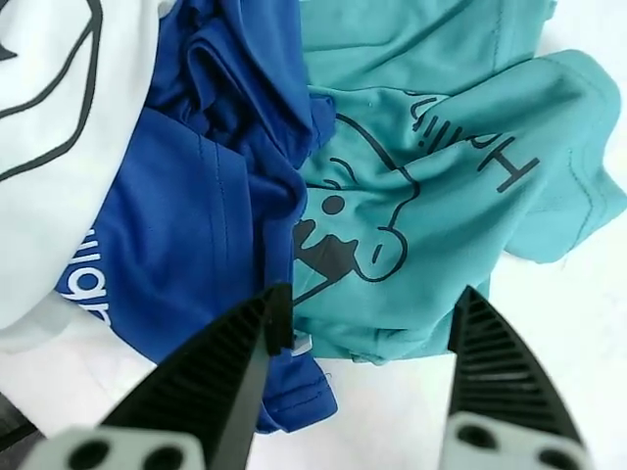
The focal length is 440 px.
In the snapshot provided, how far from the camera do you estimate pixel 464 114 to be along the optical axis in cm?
19.5

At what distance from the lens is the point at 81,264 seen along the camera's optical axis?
7.15 inches

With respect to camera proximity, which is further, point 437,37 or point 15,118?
point 437,37

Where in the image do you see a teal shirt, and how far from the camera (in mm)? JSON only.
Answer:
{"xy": [431, 166], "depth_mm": 194}

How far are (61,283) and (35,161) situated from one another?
0.163ft

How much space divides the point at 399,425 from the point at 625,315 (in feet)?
0.39

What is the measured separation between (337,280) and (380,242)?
1.06 inches

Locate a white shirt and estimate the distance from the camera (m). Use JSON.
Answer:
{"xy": [59, 117], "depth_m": 0.161}

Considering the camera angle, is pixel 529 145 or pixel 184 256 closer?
pixel 529 145

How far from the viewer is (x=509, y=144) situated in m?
0.17

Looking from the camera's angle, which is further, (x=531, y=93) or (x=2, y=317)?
(x=531, y=93)

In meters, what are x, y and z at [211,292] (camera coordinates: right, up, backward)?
(-0.047, -0.026, -0.202)

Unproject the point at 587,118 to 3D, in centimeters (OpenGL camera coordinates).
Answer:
(10.6, 4.5, -17.2)

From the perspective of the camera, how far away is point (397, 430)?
0.735 feet

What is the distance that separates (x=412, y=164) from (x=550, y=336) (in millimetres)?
106

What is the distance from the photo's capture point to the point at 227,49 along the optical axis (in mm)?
177

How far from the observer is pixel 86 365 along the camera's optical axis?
9.66 inches

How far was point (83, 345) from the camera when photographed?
246 millimetres

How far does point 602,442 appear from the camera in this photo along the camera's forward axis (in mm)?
210

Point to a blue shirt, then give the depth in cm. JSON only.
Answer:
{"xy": [197, 206], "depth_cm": 19.1}
